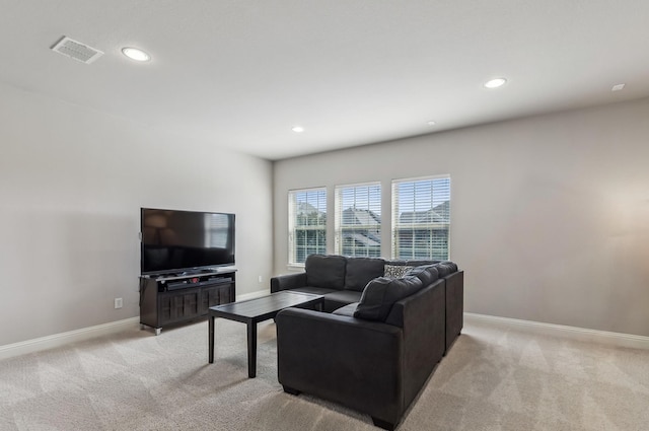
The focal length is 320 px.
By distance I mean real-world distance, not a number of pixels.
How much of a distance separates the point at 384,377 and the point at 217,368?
1.64 m

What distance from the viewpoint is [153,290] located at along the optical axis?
393 cm

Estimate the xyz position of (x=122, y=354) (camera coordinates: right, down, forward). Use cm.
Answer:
(-203, 139, 325)

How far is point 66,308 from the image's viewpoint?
3.59 meters

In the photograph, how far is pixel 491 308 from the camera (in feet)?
14.0

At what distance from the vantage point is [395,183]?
16.8ft

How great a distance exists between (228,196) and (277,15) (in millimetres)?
3782

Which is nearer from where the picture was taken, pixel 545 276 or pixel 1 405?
pixel 1 405

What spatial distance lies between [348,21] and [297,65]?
27.5 inches

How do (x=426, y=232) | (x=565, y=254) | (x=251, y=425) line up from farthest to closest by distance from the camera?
(x=426, y=232) > (x=565, y=254) > (x=251, y=425)

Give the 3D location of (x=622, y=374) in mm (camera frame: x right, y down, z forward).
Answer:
(2544, 1361, 2773)

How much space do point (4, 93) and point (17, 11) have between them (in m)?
1.62

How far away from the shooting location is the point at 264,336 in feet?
12.4

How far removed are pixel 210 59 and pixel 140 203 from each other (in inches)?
98.6

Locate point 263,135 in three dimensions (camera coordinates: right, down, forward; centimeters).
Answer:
(-90, -118, 478)

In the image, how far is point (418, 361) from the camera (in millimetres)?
2332

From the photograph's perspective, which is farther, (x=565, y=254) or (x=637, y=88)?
(x=565, y=254)

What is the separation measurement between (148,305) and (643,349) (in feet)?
18.2

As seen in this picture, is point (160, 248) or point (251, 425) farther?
point (160, 248)

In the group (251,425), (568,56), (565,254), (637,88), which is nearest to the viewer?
(251,425)

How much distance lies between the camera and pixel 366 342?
81.1 inches

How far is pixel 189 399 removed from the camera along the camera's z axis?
2379 mm

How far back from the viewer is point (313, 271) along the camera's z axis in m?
4.71
